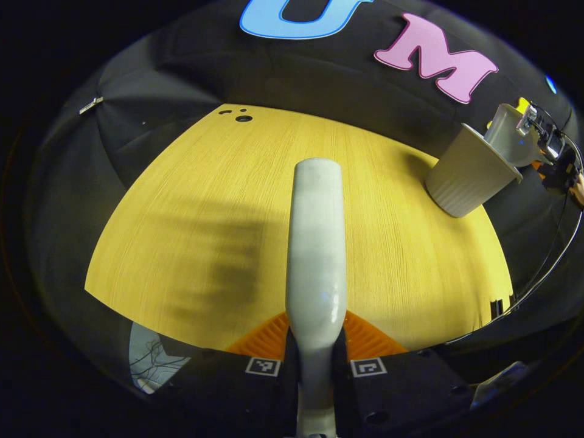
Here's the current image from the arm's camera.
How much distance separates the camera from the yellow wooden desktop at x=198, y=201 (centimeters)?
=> 32.1 centimeters
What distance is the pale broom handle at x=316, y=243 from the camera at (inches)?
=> 4.3 inches
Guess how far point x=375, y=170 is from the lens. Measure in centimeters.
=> 47.1 centimeters
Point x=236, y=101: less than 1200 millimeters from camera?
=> yes
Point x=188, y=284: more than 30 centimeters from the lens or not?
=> no
